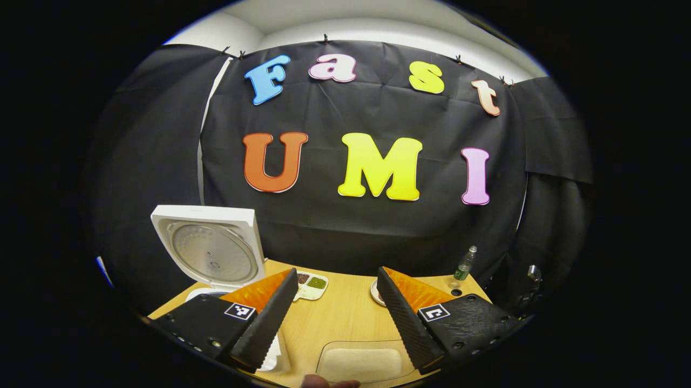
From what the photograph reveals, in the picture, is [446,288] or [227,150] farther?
[227,150]

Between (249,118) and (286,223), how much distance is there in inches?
23.42

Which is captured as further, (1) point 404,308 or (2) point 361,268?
(2) point 361,268

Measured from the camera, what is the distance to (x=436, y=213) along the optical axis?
2.137 feet

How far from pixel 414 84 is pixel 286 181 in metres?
0.77

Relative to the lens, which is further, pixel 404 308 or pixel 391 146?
pixel 391 146

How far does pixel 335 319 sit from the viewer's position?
1.272 ft

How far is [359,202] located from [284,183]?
0.33 m

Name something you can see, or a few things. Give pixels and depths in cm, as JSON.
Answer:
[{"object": "desk", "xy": [345, 318], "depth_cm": 39.5}, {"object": "rice cooker", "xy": [211, 253], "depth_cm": 25.4}]

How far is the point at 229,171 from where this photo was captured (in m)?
0.69

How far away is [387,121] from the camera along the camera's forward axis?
64.2 cm

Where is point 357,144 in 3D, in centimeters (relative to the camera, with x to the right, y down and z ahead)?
(5.8, -24.6, 67.5)

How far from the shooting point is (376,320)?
381mm

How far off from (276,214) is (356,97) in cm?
68.6

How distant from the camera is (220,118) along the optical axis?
0.62m

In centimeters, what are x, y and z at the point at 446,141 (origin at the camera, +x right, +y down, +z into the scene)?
(43.3, -26.4, 60.2)

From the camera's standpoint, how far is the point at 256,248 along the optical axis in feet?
0.92

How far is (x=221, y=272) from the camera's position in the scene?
0.915 ft
